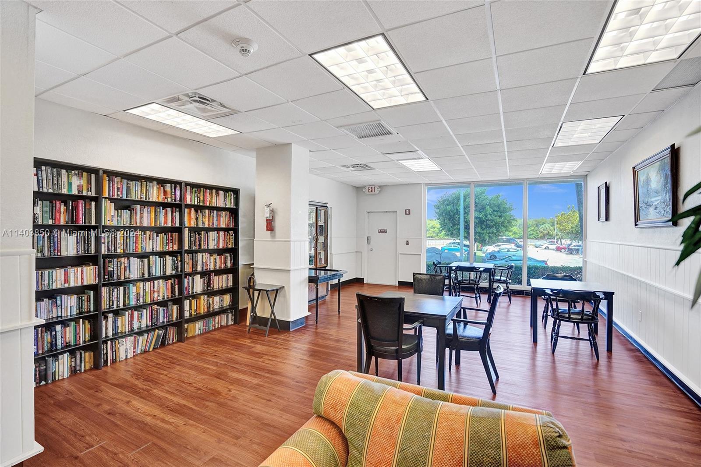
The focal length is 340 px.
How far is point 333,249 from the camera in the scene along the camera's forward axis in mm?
8695

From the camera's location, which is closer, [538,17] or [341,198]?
[538,17]

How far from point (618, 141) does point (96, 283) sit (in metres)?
7.13

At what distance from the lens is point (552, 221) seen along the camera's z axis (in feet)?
26.7

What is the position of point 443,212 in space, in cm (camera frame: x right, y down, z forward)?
(254, -57, 922)

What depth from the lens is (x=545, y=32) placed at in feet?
7.39

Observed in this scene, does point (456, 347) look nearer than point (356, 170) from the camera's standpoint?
Yes

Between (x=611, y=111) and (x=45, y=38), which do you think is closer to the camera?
(x=45, y=38)

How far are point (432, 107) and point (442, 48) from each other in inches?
45.3

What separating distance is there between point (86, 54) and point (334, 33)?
196 centimetres

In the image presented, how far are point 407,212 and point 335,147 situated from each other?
4.49 m

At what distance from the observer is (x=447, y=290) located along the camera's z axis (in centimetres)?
802

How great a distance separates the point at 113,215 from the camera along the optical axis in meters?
4.04

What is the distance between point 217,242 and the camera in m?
5.38

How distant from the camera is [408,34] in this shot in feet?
7.55

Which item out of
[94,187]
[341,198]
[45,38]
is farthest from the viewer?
[341,198]

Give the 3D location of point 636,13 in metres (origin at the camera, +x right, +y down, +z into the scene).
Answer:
(1.80, -1.39, 2.12)

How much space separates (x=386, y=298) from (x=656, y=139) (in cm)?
378

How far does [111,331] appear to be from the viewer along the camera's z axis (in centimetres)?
395

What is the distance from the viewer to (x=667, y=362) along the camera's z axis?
11.8ft

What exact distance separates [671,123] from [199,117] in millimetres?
5175

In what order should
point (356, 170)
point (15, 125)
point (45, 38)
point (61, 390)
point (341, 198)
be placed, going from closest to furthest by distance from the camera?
point (15, 125), point (45, 38), point (61, 390), point (356, 170), point (341, 198)

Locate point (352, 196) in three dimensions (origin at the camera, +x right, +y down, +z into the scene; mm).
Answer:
(70, -1078, 9805)
